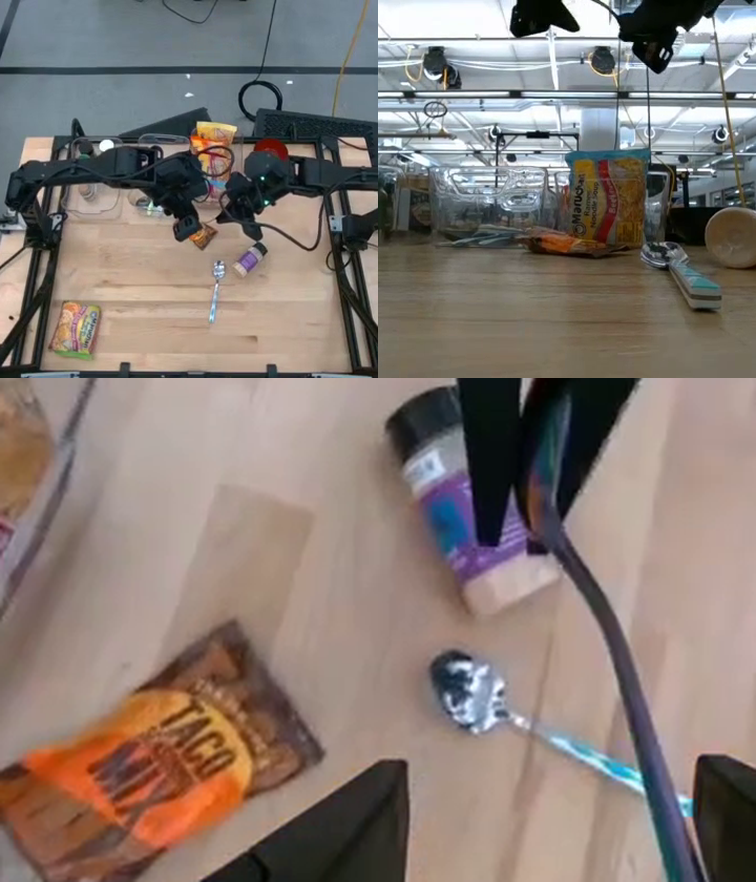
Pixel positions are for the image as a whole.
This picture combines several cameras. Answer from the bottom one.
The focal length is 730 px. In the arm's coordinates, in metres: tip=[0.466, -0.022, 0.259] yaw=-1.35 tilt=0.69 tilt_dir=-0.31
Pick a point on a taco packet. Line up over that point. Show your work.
Taco packet: pixel (153, 764)
Spot straight below the gripper: (293, 810)
Gap right in the image: about -0.062 m
Gap up in the image: about 0.018 m
Image right, in the arm's axes = (cos(yaw), sin(yaw)) = (cos(-1.35), sin(-1.35)) = (0.219, -0.976)
Image up, in the arm's axes = (-sin(yaw), cos(yaw)) = (0.976, 0.219)
Move = gap right * image right + gap up * image up = -0.062 * (0.219, -0.976) + 0.018 * (0.976, 0.219) = (0.004, 0.064) m
Goal = tip + move = (0.466, -0.022) + (0.004, 0.064) = (0.470, 0.042) m
Distance to move = sqrt(0.004^2 + 0.064^2) = 0.064 m
Lined up before the move (within 0.02 m)? 0.064 >= 0.02, so no
